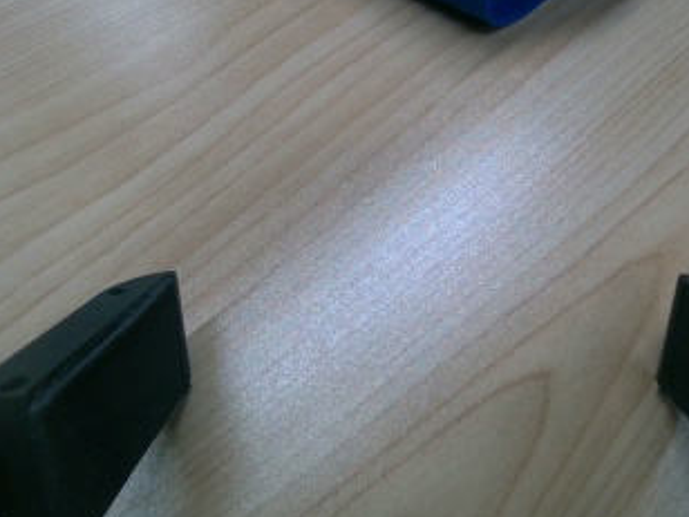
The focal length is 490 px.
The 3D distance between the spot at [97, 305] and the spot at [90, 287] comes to 0.041 m.
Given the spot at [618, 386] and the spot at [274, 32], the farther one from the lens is the spot at [274, 32].
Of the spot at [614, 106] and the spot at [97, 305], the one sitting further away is the spot at [614, 106].
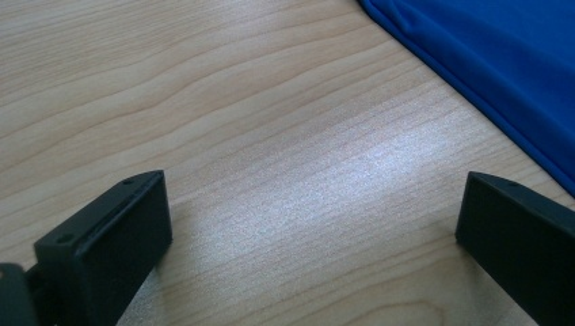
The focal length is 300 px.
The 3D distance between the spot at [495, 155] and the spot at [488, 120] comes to 0.016 m.
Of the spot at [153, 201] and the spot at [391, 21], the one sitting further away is the spot at [391, 21].
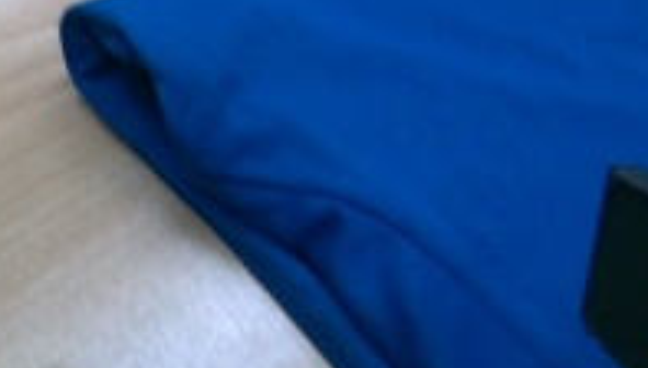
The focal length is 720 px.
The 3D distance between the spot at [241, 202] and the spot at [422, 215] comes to 0.035 m.
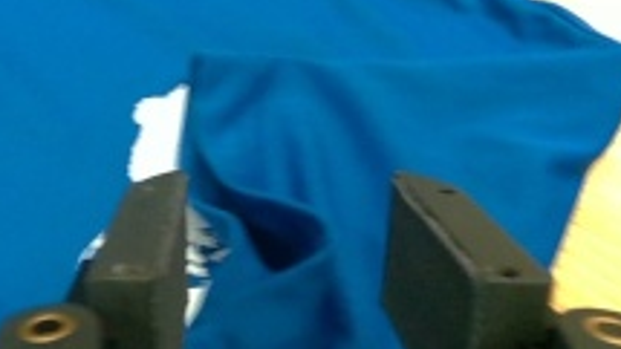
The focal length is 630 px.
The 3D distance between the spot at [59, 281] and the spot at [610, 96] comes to 0.149 m.
